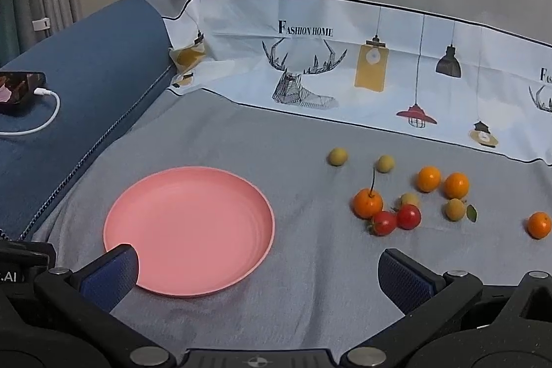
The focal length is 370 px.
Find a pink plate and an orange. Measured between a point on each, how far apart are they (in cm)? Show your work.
Pink plate: pixel (198, 227), depth ≈ 43.8 cm
Orange: pixel (540, 225), depth ≈ 40.8 cm
Offset across the image ≈ 47.2 cm
Depth offset = 43.8 - 40.8 = 3.0 cm
Total distance = sqrt(offset across the image^2 + depth offset^2) = sqrt(47.2^2 + 3.0^2) = 47.3 cm
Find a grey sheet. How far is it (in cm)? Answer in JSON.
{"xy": [315, 294], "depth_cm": 37.4}
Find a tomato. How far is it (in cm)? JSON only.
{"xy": [409, 218], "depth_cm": 43.8}
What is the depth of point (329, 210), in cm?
47.5
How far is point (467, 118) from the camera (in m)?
0.65
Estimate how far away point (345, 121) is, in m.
0.64
